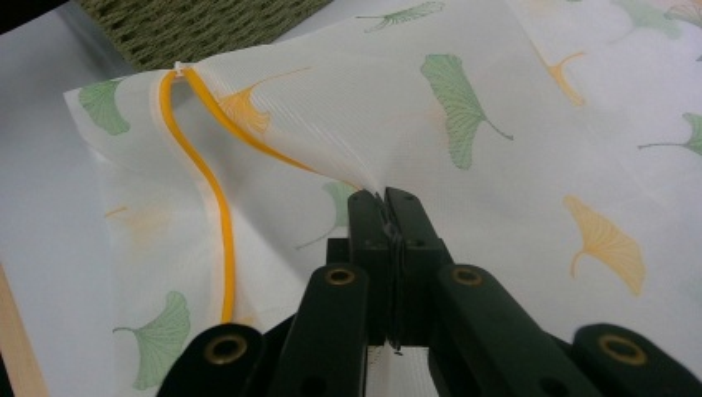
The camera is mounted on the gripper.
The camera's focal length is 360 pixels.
Input: I'd like to know which is nearer the camera: the spot at column 514, row 262 or the bag at column 464, row 124.
Output: The spot at column 514, row 262.
Input: What is the distance between the camera and the spot at column 393, row 376?
Output: 18.7 cm.
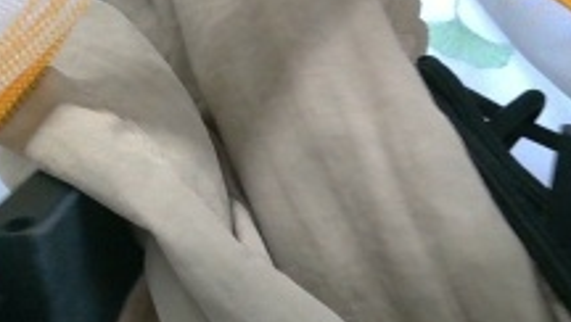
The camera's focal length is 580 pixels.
Input: I'd like to know which is nearer the camera: the spot at column 284, row 130 or the spot at column 519, row 77.
Output: The spot at column 284, row 130.
Input: What is the distance between the camera and the spot at column 72, row 175?
Output: 8.0 cm.
